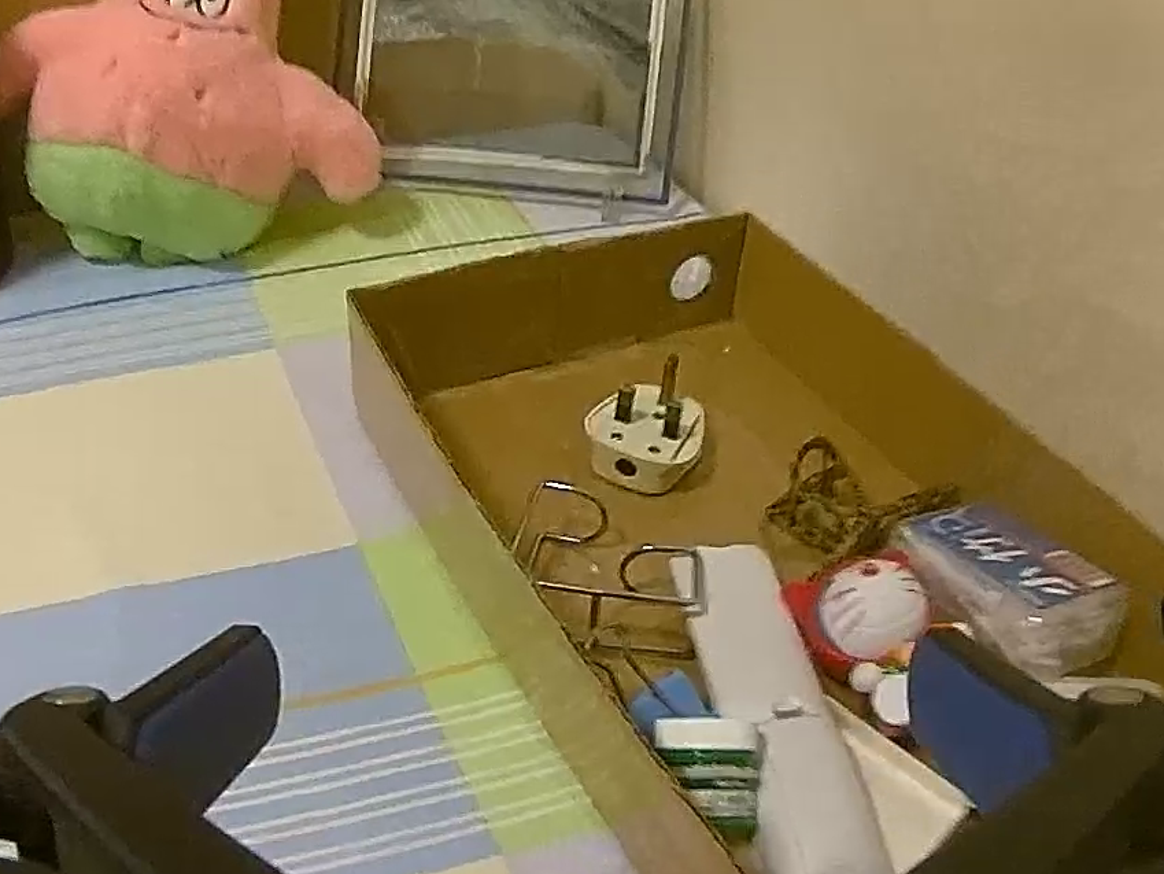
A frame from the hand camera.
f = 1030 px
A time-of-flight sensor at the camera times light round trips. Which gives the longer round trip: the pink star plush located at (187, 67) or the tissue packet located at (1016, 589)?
The pink star plush.
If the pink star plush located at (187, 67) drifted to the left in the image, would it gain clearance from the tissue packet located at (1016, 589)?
Yes.
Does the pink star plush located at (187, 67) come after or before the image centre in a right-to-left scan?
After.
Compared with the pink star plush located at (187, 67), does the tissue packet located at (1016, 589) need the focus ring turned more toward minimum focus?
Yes.
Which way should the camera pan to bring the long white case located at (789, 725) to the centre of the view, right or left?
Right.
